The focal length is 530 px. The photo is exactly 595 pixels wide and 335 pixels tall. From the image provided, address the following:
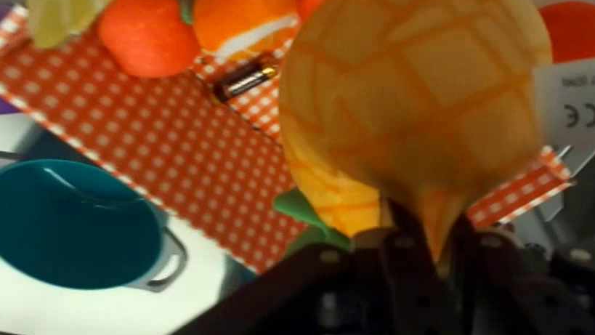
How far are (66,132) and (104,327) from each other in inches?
15.56

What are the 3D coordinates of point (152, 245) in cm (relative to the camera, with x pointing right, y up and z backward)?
(-11.0, -5.9, -41.1)

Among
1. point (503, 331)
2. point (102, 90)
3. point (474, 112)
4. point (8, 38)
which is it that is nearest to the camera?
point (503, 331)

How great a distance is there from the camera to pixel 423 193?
0.474 feet

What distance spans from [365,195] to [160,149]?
0.185m

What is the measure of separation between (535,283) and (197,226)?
9.29 inches

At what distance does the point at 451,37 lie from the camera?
14.6 centimetres

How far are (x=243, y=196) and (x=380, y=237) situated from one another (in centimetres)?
21.8

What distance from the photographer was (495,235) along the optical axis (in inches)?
5.07

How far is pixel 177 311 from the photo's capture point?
57.8cm

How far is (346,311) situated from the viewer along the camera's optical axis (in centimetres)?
12.2

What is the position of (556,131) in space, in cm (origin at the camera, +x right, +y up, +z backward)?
(7.1, 1.0, -14.4)

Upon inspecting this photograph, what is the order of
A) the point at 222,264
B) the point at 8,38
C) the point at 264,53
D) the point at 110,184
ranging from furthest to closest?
the point at 222,264
the point at 110,184
the point at 264,53
the point at 8,38

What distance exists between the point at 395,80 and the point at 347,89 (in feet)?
0.046

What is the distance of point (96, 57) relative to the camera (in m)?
0.305

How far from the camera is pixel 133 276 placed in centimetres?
40.4

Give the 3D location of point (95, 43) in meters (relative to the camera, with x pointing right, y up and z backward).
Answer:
(-0.115, 0.071, -0.308)

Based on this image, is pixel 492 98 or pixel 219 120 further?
pixel 219 120

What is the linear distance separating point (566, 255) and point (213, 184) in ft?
0.794

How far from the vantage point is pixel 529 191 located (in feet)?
1.005

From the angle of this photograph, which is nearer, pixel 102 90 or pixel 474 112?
pixel 474 112

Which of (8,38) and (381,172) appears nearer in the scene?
(381,172)

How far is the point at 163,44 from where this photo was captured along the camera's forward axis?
0.300 metres
